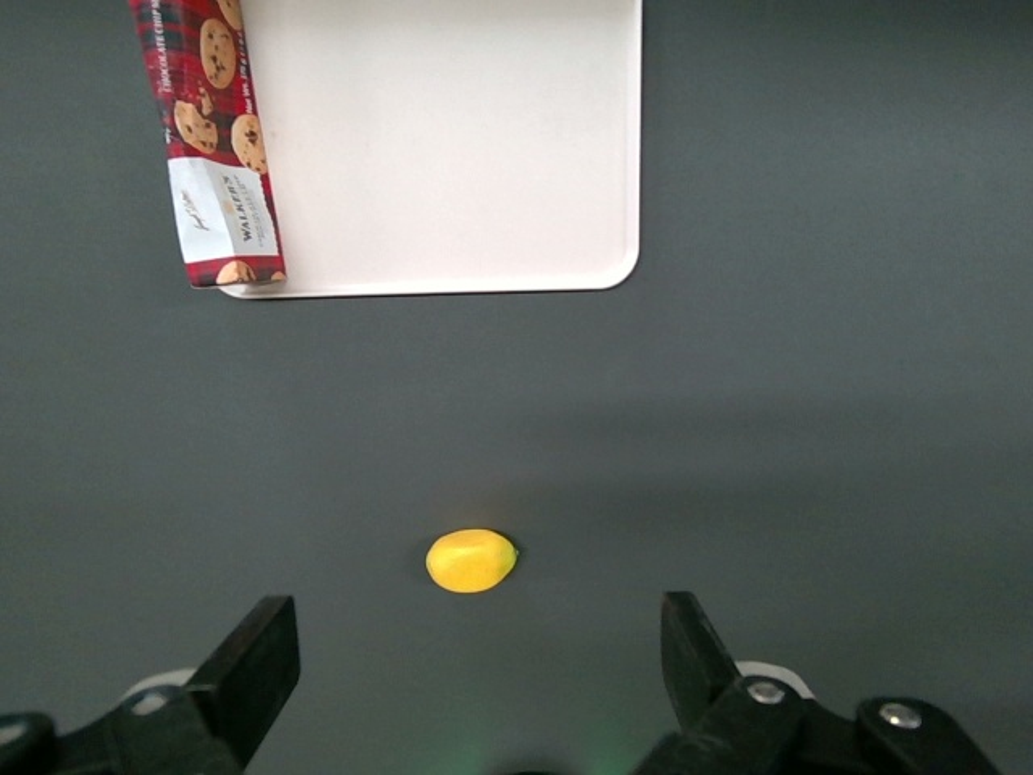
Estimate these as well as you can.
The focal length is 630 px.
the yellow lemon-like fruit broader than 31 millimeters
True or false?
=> true
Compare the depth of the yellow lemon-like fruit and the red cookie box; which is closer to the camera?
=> the red cookie box
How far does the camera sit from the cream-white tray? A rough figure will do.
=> 528 millimeters
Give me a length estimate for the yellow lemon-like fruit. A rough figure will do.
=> 86 millimeters
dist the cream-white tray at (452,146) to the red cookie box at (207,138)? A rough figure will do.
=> 190 millimeters
